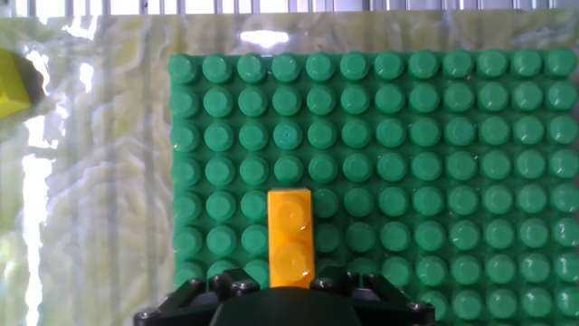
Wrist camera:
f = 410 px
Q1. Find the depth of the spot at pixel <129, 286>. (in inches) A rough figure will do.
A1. About 17 inches.

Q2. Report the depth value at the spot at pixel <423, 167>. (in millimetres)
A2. About 373 millimetres.

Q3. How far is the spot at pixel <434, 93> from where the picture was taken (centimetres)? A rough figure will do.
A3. About 37 centimetres.

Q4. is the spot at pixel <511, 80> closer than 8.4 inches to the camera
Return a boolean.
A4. False

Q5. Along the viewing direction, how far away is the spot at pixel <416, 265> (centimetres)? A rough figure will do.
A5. About 37 centimetres.

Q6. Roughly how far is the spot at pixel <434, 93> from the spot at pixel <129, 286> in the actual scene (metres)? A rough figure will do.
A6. About 0.36 metres.

